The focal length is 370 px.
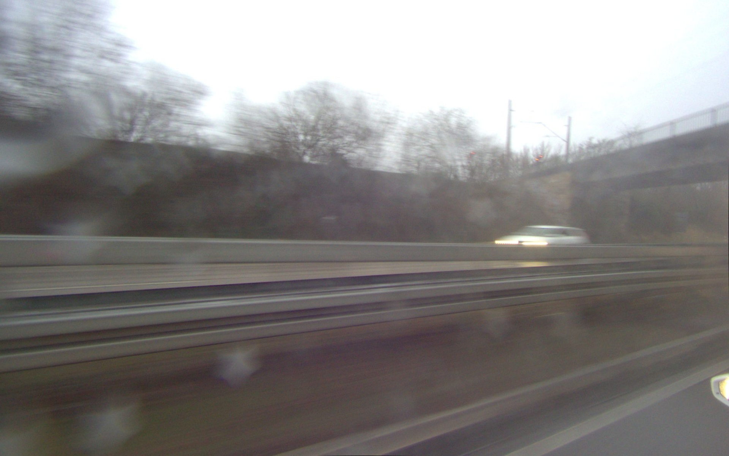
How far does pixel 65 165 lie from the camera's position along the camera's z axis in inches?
679

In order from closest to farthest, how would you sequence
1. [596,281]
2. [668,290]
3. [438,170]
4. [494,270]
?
[494,270], [596,281], [668,290], [438,170]

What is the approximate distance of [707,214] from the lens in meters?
61.8

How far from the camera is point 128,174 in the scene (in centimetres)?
1734

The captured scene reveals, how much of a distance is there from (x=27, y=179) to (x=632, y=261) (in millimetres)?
20724

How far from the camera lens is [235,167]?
23.3 m

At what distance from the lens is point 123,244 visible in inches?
636

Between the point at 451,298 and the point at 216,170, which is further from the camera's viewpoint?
the point at 216,170

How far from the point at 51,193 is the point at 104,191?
1.82 meters

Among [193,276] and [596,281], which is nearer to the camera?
[193,276]

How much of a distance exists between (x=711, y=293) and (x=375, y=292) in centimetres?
889

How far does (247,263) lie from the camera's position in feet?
10.7

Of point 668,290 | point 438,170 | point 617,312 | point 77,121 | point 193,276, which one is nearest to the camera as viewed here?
point 193,276

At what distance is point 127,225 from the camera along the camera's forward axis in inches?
689

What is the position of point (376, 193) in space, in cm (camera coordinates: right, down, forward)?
(63, -236, 2437)

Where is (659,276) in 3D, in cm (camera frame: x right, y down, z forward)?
(518, 77, 663)

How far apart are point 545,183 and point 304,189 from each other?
24610 mm

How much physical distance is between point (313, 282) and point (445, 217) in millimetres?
24838

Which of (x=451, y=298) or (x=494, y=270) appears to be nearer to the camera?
(x=451, y=298)

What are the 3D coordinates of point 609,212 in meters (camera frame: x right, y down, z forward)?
(23.84, -1.73, 36.75)

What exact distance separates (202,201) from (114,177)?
4349 mm

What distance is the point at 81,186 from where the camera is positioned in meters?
16.0

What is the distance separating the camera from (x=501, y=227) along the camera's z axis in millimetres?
31441
